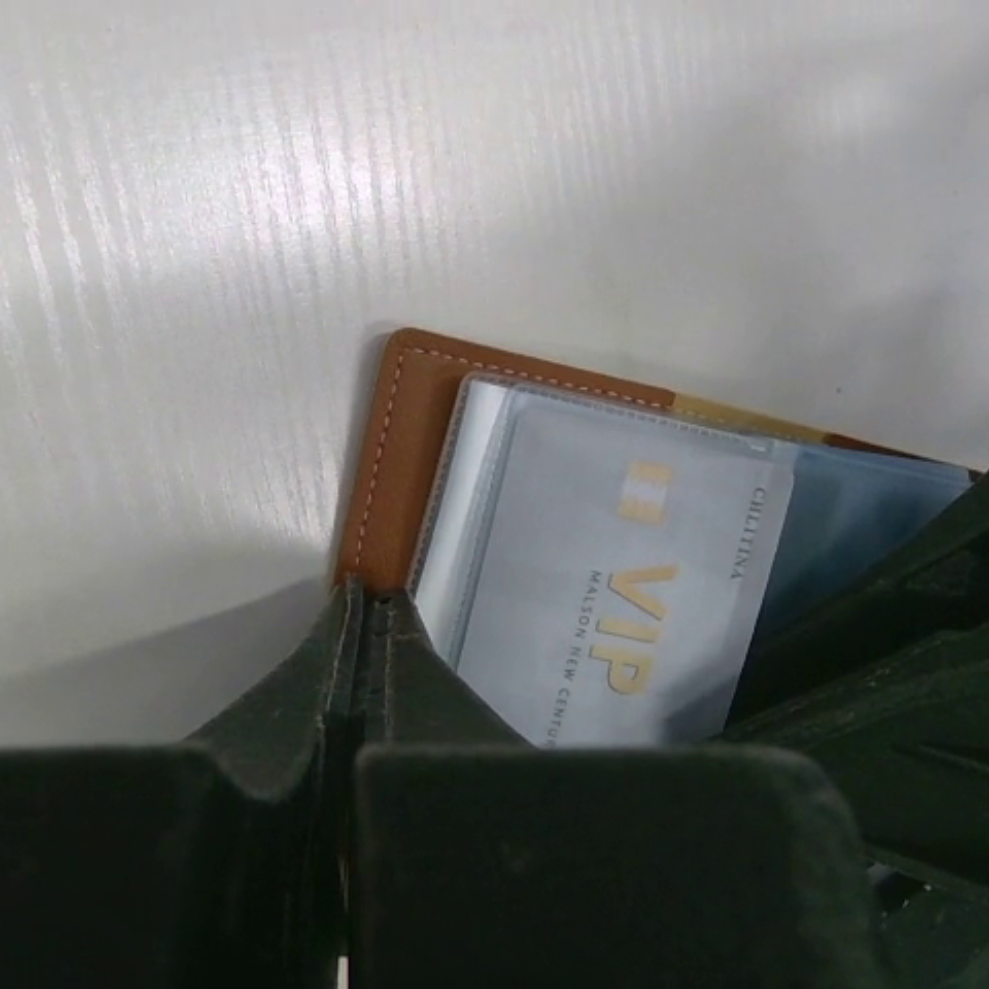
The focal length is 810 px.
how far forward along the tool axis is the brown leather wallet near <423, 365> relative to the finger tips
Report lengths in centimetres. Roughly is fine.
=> 3 cm
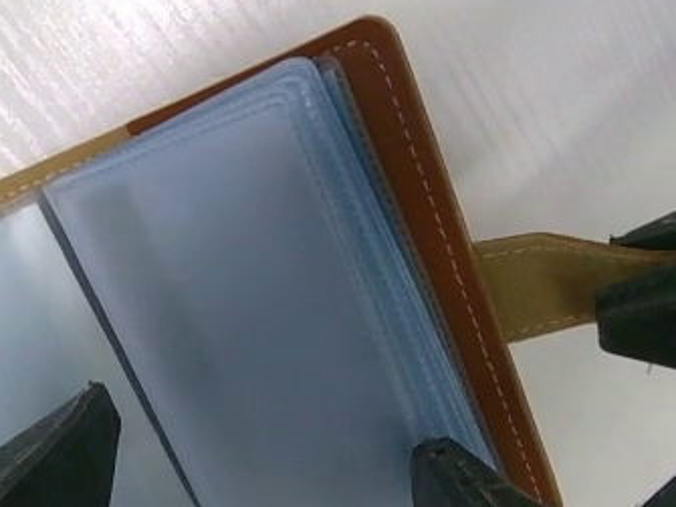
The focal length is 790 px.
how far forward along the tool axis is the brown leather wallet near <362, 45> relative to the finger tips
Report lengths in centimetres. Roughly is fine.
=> 4 cm
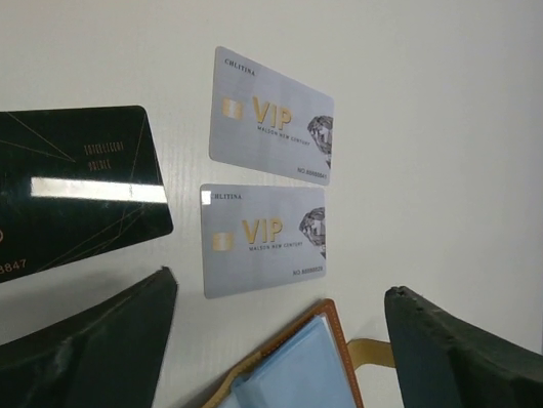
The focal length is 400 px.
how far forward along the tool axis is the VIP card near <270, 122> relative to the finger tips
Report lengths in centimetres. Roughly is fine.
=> 10 cm
